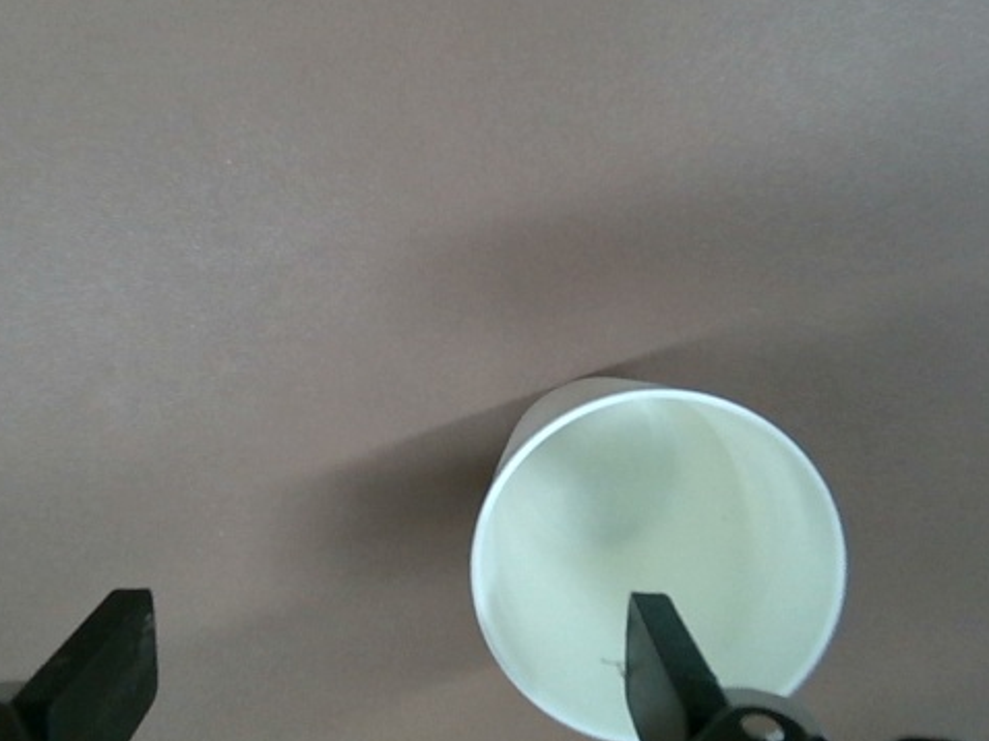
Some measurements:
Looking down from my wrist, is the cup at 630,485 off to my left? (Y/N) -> N
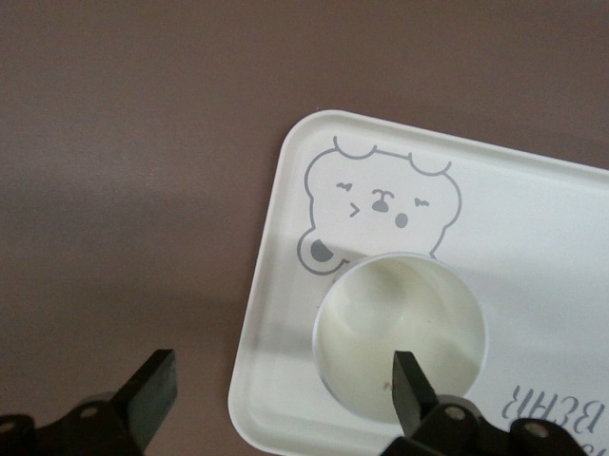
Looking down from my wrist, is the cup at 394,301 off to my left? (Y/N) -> N
